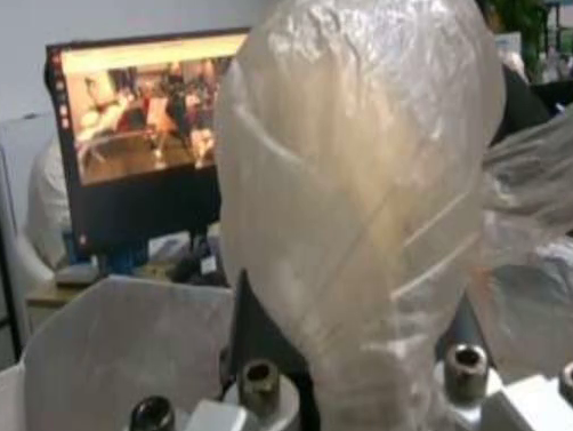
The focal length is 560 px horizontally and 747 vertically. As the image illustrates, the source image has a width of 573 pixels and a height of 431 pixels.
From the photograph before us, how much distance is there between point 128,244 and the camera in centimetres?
133.1

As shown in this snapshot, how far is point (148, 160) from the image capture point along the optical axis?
4.329 ft

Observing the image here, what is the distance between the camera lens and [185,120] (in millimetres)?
1336

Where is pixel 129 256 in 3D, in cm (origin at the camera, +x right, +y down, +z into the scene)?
(-40.2, 8.0, 142.4)

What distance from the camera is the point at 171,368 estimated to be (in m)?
0.34

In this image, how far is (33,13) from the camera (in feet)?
9.56

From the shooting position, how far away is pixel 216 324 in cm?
33.1

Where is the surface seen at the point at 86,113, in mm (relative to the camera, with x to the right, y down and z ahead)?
(-452, -171, 1248)

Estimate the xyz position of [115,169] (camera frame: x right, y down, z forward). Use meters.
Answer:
(-0.398, -0.079, 1.294)

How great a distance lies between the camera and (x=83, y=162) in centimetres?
126.4

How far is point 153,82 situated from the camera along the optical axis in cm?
129.5

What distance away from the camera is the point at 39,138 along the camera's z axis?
2800 mm
